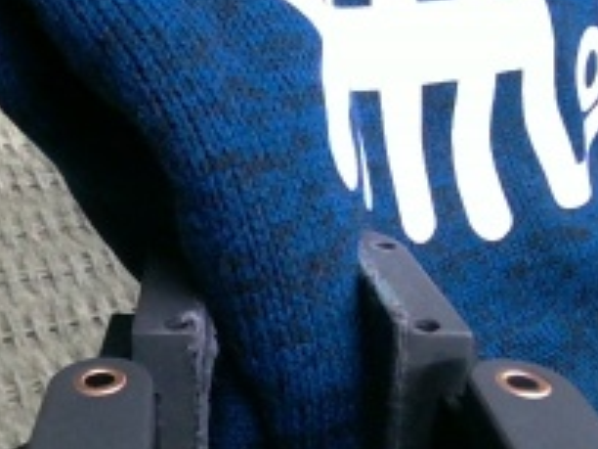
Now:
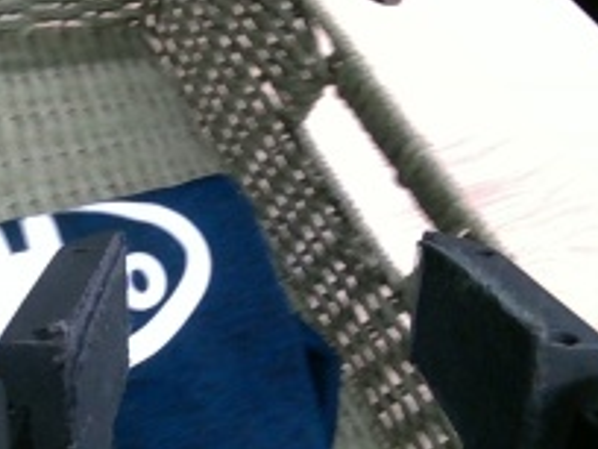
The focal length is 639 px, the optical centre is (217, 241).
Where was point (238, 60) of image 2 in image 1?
hidden
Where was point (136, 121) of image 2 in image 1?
hidden
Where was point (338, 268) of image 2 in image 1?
hidden
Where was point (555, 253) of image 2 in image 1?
hidden
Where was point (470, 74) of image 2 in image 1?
hidden
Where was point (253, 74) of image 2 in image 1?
hidden
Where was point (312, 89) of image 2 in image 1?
hidden
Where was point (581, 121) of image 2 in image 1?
hidden
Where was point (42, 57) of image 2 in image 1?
hidden
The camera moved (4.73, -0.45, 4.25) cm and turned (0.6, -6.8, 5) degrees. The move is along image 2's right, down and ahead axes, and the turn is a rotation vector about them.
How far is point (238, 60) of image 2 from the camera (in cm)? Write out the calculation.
Match in image 1: hidden, so can't triangulate
Depth ≈ 30.6 cm
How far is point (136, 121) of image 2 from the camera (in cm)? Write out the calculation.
Match in image 1: hidden, so can't triangulate
Depth ≈ 34.5 cm
